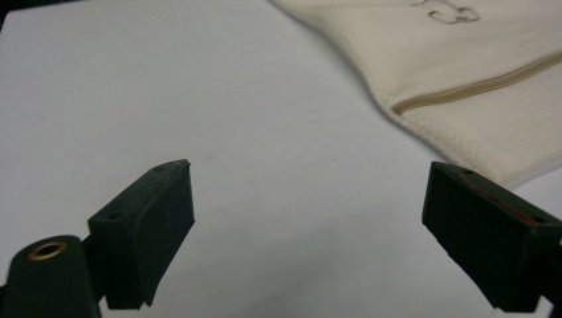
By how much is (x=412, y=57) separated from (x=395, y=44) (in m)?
0.02

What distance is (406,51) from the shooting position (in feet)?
0.81

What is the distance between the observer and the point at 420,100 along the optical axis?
0.702 ft

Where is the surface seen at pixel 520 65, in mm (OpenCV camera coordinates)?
(204, -79, 241)

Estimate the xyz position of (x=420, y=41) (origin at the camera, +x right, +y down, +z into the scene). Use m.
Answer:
(0.126, -0.105, 0.255)

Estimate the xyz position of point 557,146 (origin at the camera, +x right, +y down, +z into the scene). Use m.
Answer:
(0.183, -0.008, 0.188)

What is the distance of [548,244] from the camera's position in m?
0.06

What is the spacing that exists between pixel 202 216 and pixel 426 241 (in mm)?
122

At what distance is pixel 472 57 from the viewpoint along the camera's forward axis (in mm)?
245

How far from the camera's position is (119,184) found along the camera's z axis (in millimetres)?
175

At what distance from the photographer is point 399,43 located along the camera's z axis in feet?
0.83

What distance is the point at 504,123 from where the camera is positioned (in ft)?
0.66

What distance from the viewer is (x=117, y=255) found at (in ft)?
0.21

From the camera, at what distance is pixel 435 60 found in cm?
24.1
